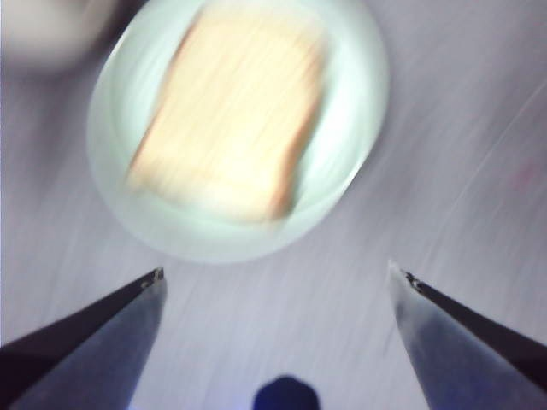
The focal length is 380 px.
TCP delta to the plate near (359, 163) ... Right: 48 mm, up: 11 mm, forward: 109 mm
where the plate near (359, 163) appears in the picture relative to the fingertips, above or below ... Above
